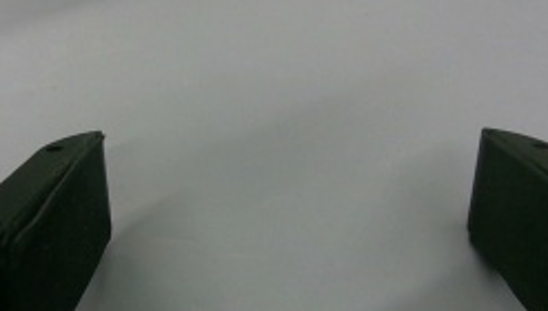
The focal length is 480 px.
Input: Range to point (80, 21)? (Unit: cm) Digits only.
Output: 14.3
Input: Camera distance of point (398, 156)? (Unit: cm) Digits only.
Output: 11.8
Input: Between point (80, 21) and point (309, 49), what's the distance? (Unit: cm) Digits only.
Output: 7.1
Input: Work out how far point (420, 103) is from the camera's viewpoint. (Unit: cm) Digits only.
Output: 12.7
Input: How far do you reckon point (189, 158) is from point (296, 172)? (Unit: cm) Digits only.
Output: 2.6
Input: Is point (309, 49) nearer the camera than point (489, 307), or is it the reverse?
Output: point (489, 307)
Input: Find the depth of point (296, 172). (Unit: cm) Digits only.
Output: 11.5
Input: How distant is point (489, 307) from point (420, 103)? (Unit: cm) Digits only.
Output: 5.2
